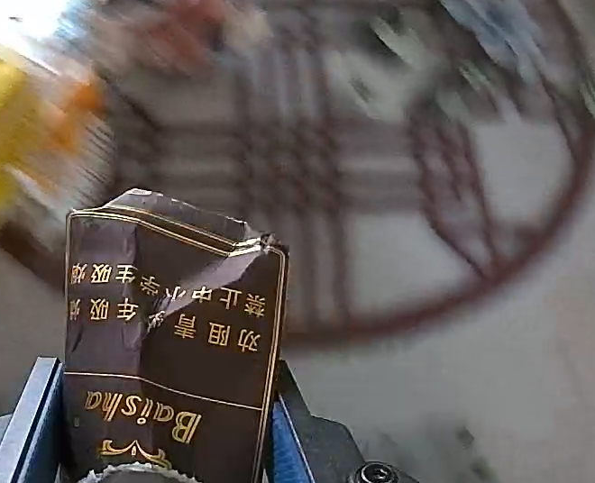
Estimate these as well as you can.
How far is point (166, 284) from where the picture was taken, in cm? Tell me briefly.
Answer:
Approximately 10.6 centimeters.
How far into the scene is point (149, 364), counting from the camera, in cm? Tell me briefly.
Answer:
Close to 9.7 centimeters.
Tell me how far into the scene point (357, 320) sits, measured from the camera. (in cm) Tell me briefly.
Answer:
Approximately 24.3 centimeters.
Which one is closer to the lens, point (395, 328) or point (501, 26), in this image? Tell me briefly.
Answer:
Going with point (395, 328).
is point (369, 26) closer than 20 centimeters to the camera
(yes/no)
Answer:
No
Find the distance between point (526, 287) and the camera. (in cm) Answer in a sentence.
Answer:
The camera is 25.5 centimeters from point (526, 287).
